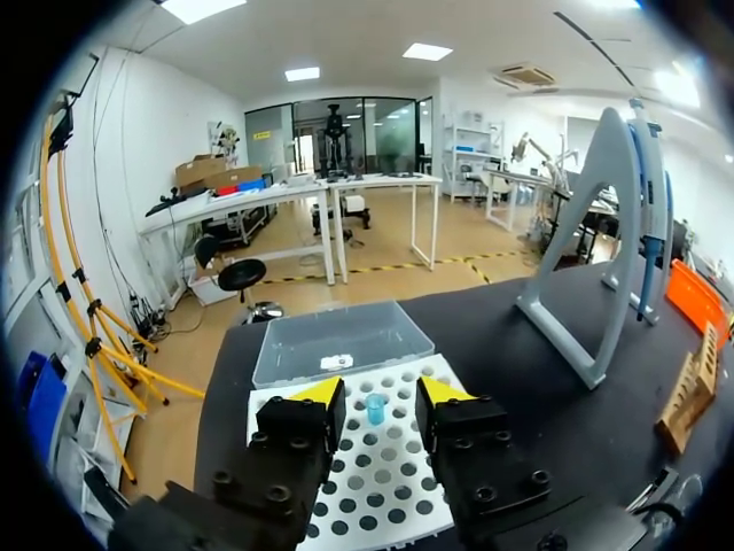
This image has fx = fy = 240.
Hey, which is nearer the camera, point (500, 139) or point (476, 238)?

point (476, 238)

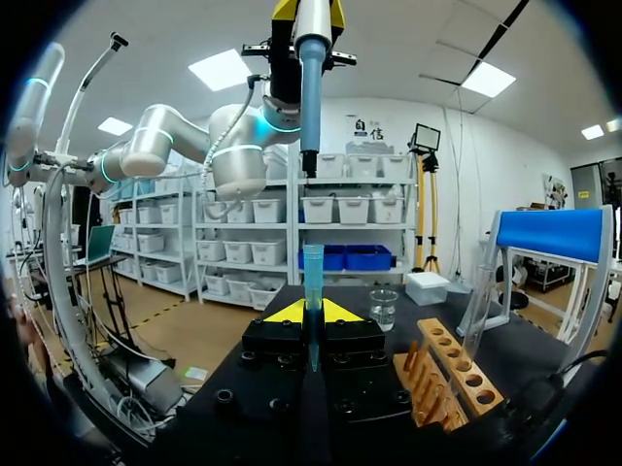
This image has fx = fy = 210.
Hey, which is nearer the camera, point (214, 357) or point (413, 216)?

point (214, 357)

